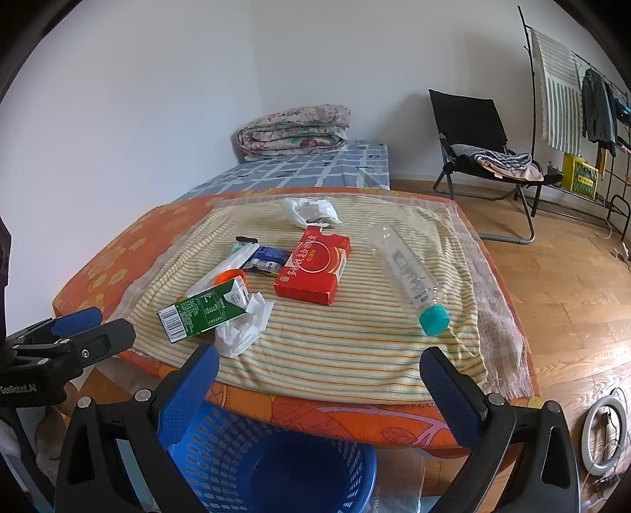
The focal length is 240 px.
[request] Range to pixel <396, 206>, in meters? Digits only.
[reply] 0.526
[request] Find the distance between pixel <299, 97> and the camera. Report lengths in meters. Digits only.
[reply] 1.562
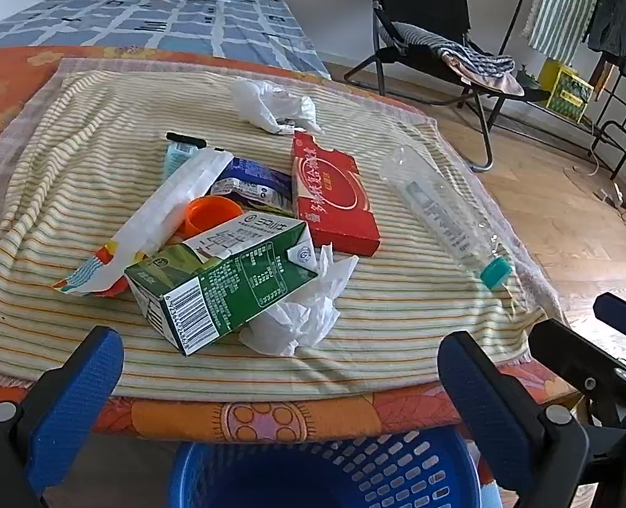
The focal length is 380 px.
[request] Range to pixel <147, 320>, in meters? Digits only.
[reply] 0.236
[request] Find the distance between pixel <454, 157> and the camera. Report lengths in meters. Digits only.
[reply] 0.600
